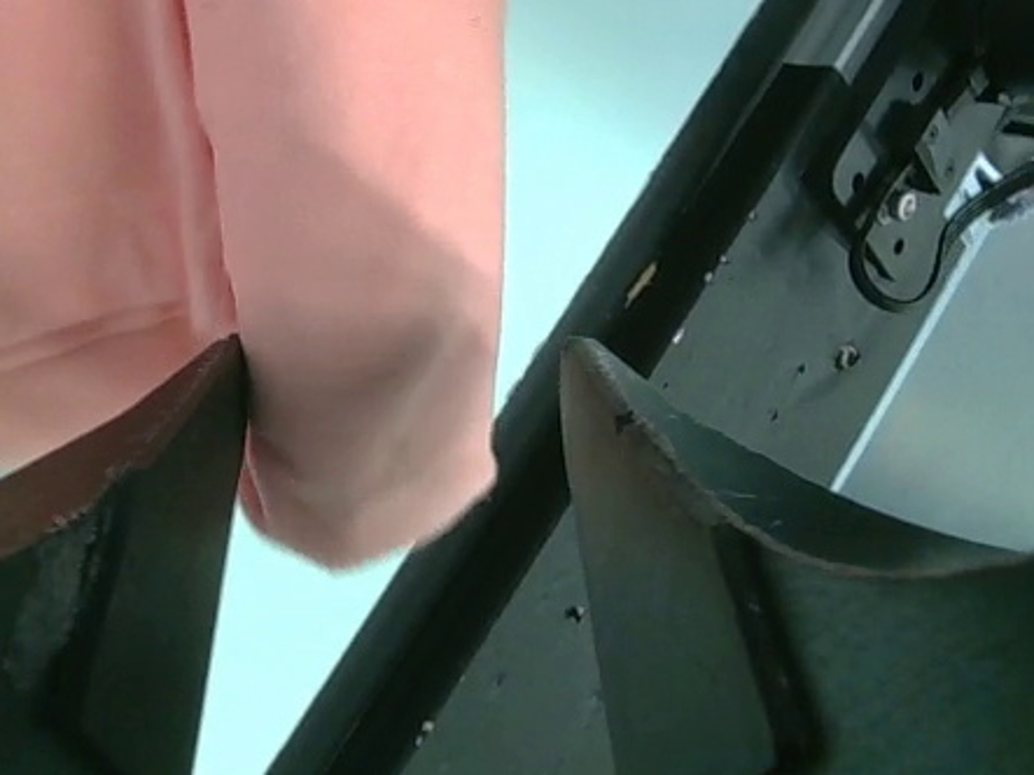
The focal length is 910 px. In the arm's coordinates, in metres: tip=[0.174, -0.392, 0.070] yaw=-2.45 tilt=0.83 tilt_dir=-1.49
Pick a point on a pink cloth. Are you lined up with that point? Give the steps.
Pink cloth: at (82, 1)
Going straight down, the gripper lands at: (402, 360)
Error right in the image ≈ -0.036 m
Error up in the image ≈ 0.058 m
Image right, in the arm's axes = (cos(yaw), sin(yaw)) = (cos(-2.45), sin(-2.45)) = (-0.770, -0.638)
Image up, in the arm's axes = (-sin(yaw), cos(yaw)) = (0.638, -0.770)
Move = error right × image right + error up × image up = -0.036 × (-0.770, -0.638) + 0.058 × (0.638, -0.770) = (0.065, -0.022) m
Goal = tip + move = (0.174, -0.392) + (0.065, -0.022) = (0.239, -0.414) m
Length of the move = √(0.065² + (-0.022)²) = 0.069 m
Lined up (within 0.02 m)? 0.069 ≥ 0.02, so no
